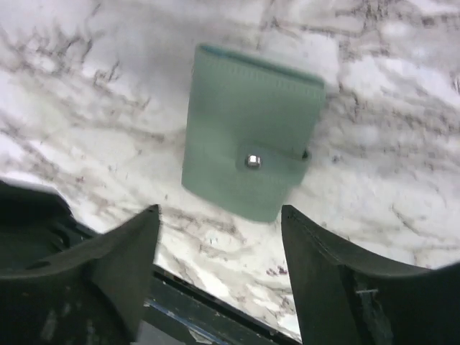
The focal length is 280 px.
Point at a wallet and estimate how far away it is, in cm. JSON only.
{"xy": [254, 107], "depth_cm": 15.6}
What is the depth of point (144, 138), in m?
0.223
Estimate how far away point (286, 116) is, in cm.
15.3
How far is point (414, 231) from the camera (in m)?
0.177
